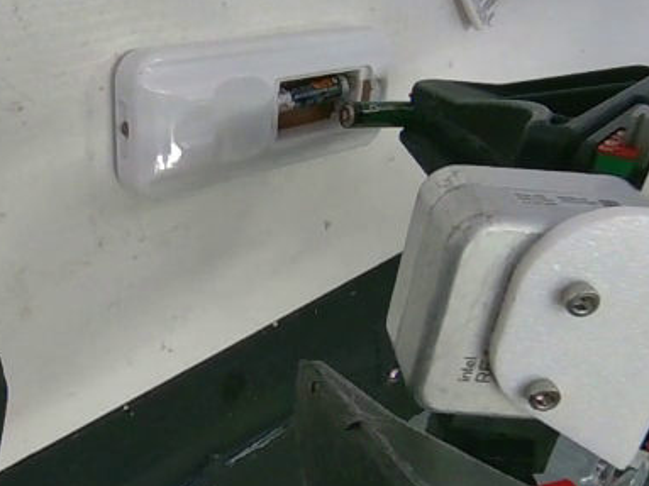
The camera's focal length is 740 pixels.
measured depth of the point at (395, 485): 8.5 centimetres
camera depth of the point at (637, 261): 12.7 centimetres
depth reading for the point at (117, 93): 23.4 centimetres
